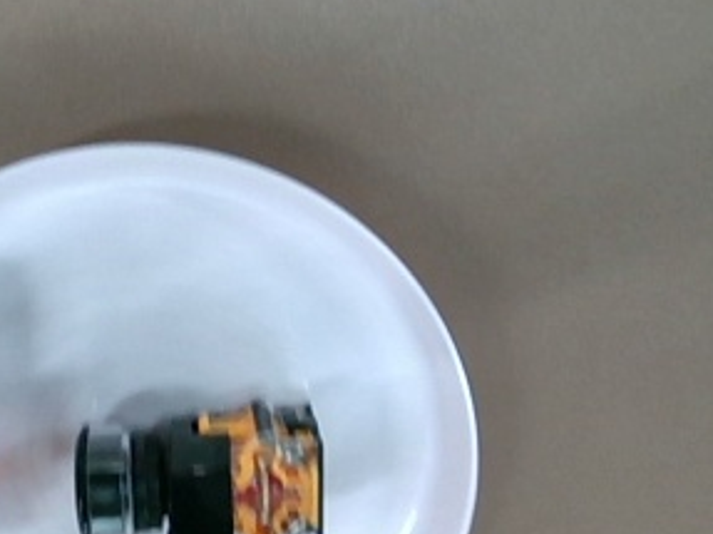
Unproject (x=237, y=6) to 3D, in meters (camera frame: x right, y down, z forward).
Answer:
(-0.032, -0.067, 0.256)

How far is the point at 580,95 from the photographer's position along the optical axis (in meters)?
0.271

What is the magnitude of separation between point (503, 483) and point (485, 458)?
0.010m

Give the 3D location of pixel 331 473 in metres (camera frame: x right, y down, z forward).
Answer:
(-0.008, 0.062, 0.286)

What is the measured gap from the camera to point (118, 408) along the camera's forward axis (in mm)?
276

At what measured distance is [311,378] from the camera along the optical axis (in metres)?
0.279

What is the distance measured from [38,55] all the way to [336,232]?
0.092 m

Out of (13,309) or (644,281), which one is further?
(644,281)

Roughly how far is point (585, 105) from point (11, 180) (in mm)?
155

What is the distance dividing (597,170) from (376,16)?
0.074m

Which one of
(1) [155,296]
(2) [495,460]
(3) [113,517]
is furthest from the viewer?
(2) [495,460]

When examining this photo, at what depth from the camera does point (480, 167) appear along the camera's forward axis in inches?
10.75

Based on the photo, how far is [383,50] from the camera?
0.863ft

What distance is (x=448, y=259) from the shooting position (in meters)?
0.278

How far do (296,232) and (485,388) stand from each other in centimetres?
7.5

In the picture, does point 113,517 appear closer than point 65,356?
Yes

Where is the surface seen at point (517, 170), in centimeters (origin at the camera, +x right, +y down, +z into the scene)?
(4.4, -2.6, 27.4)

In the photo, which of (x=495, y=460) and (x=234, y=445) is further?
(x=495, y=460)

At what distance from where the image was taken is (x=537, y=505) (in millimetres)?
299

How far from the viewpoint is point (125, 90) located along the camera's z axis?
258 millimetres

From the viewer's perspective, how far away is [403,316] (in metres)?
0.273

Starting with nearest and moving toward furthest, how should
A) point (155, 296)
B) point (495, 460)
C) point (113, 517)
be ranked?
point (113, 517)
point (155, 296)
point (495, 460)

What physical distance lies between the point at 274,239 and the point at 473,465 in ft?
0.278
